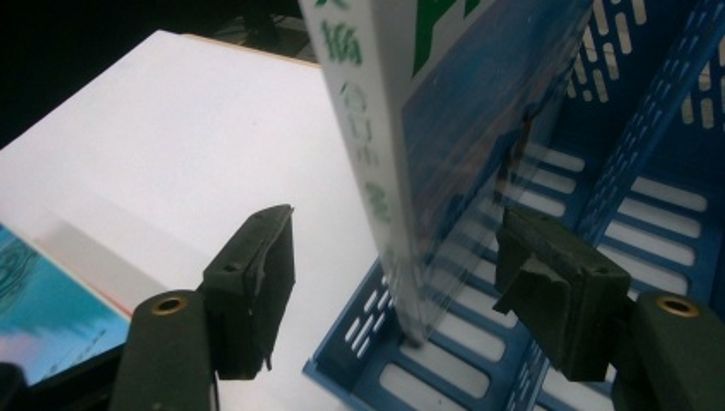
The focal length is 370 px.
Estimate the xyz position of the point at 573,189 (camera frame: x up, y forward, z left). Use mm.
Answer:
(13, 285, -163)

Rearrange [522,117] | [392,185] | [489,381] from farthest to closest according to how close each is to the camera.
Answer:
[489,381] > [522,117] > [392,185]

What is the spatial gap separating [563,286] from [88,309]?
0.284m

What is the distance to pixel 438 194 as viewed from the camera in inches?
5.44

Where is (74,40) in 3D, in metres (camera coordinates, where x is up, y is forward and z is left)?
(0.509, 1.136, 0.885)

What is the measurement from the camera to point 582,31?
0.737ft

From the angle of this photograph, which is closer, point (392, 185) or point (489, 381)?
point (392, 185)

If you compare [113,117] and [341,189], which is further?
[113,117]

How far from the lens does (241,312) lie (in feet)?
0.227

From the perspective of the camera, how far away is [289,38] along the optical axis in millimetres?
1665

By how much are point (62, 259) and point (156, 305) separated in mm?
351

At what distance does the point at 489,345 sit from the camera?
0.767 feet

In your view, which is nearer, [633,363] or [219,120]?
[633,363]

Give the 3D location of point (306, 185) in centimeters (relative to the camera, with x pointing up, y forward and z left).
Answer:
(1.8, 33.3, 4.9)

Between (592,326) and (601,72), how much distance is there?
24.3cm

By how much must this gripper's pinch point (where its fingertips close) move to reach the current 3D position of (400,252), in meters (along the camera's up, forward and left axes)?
(-0.011, 0.029, -0.006)

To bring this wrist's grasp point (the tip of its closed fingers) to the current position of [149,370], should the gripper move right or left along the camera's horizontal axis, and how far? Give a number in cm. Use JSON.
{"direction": "left", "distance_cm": 3.9}

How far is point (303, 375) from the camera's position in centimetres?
24.2

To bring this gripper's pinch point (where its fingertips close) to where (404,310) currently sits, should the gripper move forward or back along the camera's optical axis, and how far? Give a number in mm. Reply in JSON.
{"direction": "forward", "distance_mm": 84}

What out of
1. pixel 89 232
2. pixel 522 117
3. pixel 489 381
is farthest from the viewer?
pixel 89 232

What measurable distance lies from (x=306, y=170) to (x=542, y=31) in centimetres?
22.8

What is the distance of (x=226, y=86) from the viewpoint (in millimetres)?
437

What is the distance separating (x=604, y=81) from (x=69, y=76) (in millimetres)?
1429

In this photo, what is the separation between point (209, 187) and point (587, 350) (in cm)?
34.0

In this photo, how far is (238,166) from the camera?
0.359 m

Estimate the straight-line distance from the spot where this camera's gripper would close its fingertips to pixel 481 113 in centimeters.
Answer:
6.1

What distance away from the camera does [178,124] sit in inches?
16.18
